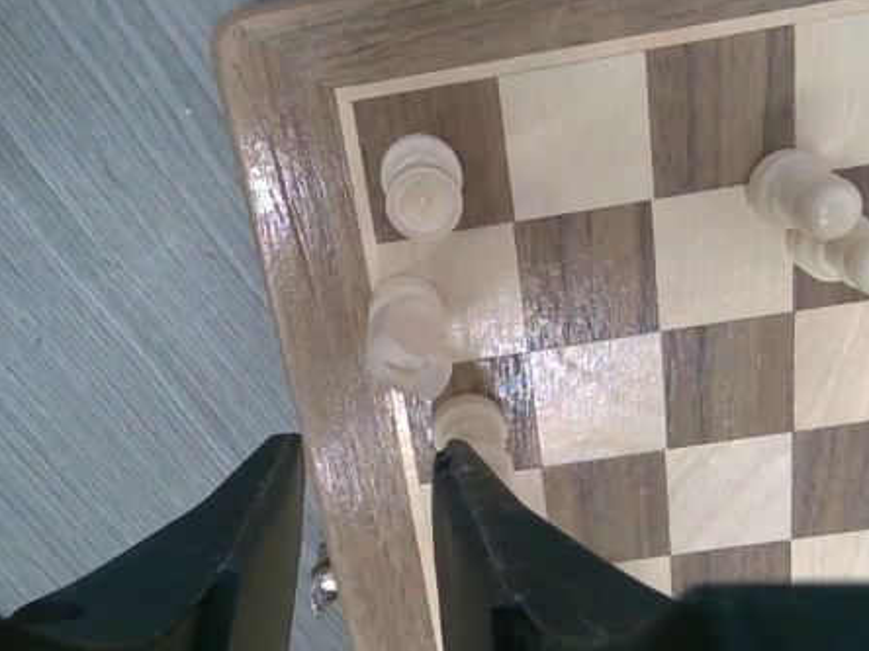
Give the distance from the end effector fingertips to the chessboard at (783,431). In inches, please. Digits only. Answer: 4.4
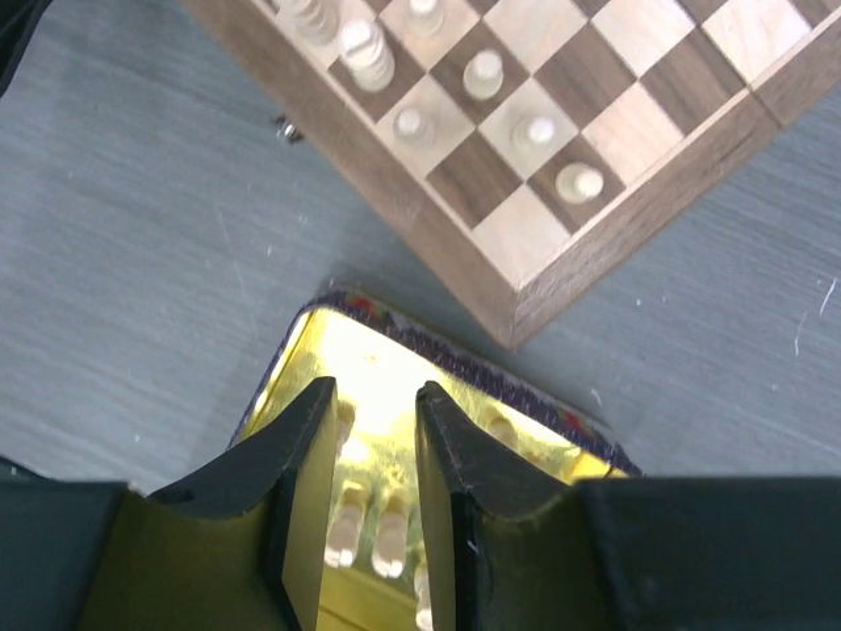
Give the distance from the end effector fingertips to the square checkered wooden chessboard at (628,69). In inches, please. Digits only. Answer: 7.0
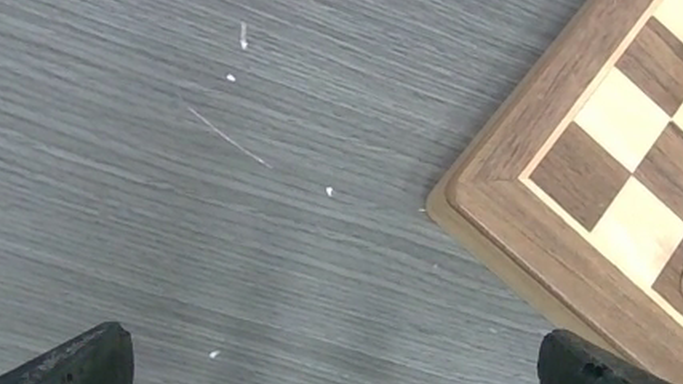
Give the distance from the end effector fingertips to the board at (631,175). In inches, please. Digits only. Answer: 6.4
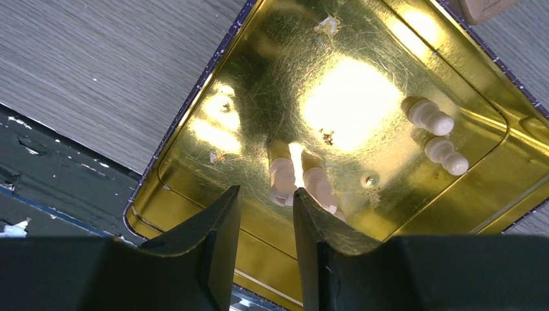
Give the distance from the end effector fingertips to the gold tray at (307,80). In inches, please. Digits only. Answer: 2.7
